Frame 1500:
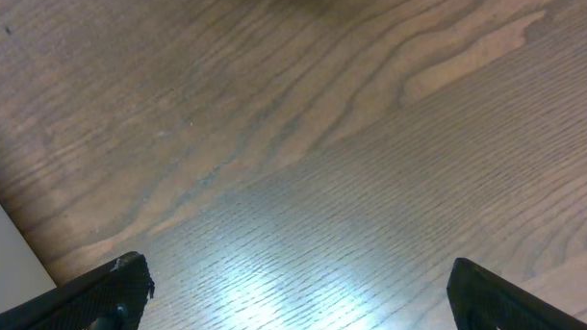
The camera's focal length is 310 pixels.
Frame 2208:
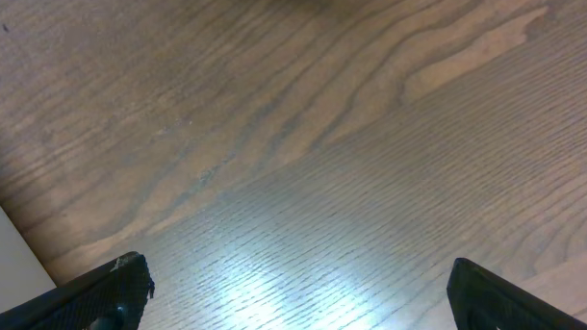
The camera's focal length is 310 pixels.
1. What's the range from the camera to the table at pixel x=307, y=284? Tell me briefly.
It's roughly 25.5 centimeters from the lens.
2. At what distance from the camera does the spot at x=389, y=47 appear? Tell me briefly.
It's 22.8 centimeters away.
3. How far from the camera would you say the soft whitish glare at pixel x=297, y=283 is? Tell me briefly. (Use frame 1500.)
That's 25.6 centimeters.
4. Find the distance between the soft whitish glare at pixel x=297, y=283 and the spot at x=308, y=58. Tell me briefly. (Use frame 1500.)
Approximately 17.8 centimeters.
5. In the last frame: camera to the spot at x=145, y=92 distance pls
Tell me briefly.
I'd say 22.8 centimeters.
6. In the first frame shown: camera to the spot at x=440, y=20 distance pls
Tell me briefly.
The spot at x=440, y=20 sits about 22.7 centimeters away.
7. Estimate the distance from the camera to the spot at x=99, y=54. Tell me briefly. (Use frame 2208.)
Somewhere near 22.3 centimeters.
